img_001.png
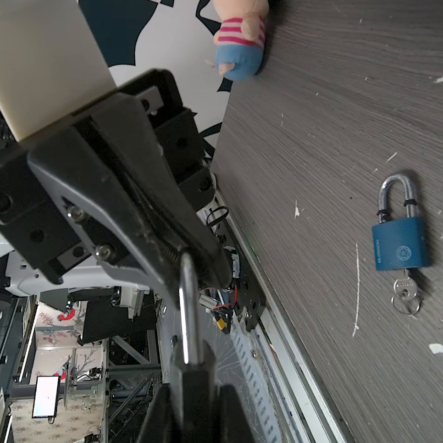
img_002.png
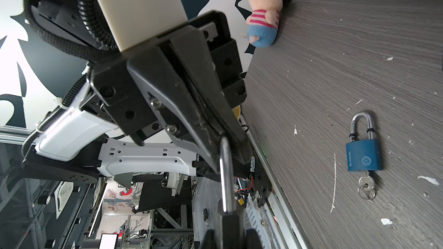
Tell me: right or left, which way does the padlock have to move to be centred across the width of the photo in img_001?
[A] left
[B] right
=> [A] left
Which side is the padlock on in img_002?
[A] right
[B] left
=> [A] right
